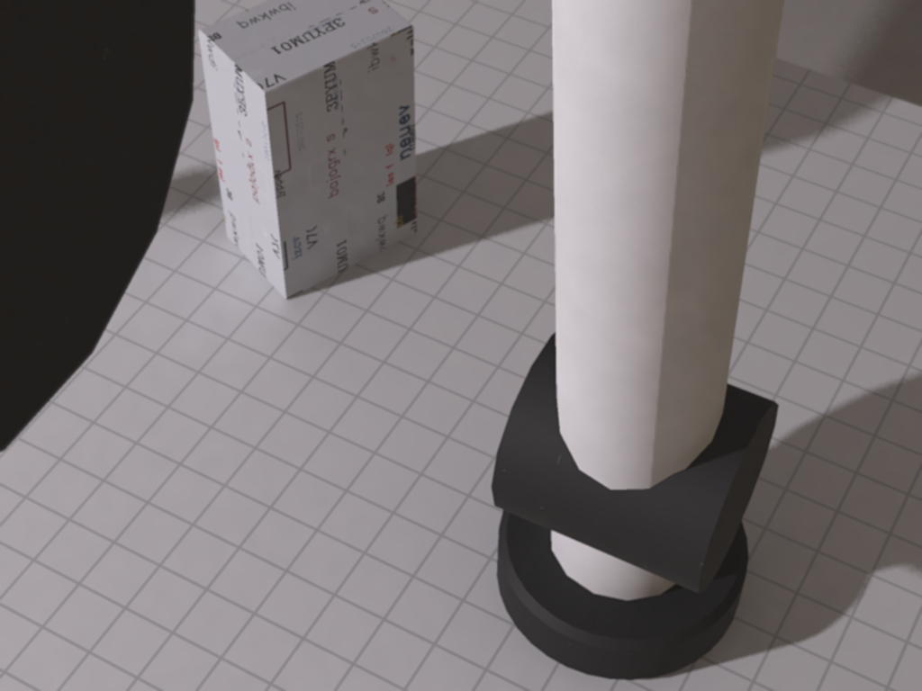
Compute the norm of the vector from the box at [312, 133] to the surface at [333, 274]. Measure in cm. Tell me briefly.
Best guess: 11.5 centimeters.
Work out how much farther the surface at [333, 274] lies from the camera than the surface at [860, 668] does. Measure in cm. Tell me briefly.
17.1 centimeters.
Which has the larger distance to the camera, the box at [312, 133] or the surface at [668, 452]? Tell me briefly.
That's the box at [312, 133].
